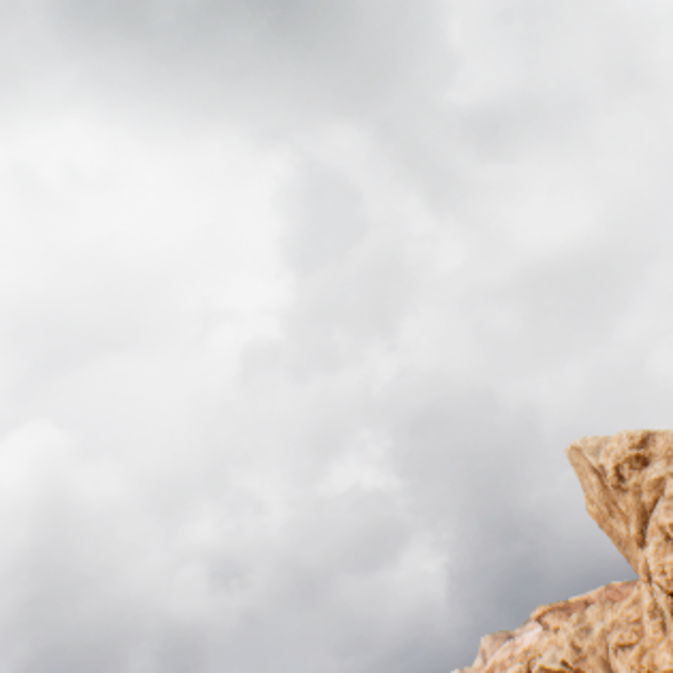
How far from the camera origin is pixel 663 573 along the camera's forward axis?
52.0m

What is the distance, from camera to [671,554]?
171 ft

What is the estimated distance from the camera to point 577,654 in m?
78.6

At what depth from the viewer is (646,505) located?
5913 centimetres

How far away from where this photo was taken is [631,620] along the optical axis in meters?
72.5

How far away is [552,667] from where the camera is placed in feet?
273

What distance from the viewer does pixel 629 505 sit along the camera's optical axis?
6025 centimetres

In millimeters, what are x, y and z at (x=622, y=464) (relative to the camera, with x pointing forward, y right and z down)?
(61325, 25817, 10782)

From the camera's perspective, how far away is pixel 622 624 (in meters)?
73.5

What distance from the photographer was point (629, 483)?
60.5 m
